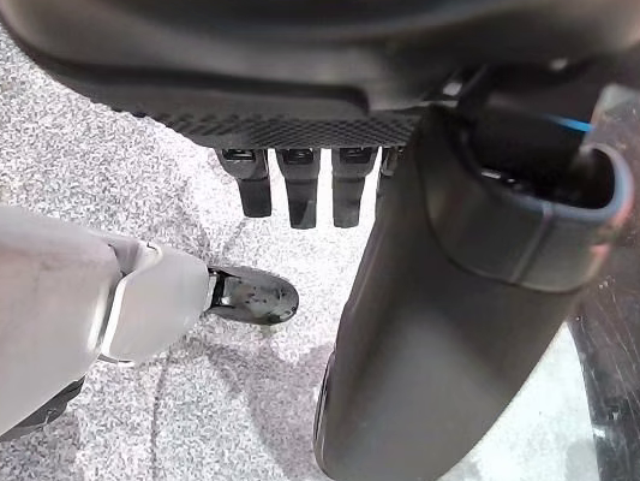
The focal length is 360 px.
<question>Say the depth of the spot at x=404, y=343. Use m. Digits only.</question>
<answer>0.065</answer>
<question>Which is farther away in this picture, the spot at x=258, y=474 or the spot at x=376, y=301?</question>
<answer>spot at x=258, y=474</answer>
<question>The spot at x=220, y=280 is how far from the camera? Use m. Digits only.</question>
<answer>0.457</answer>
<question>What's the camera's distance to the spot at x=527, y=366? Use m. Digits only.</question>
<answer>0.065</answer>
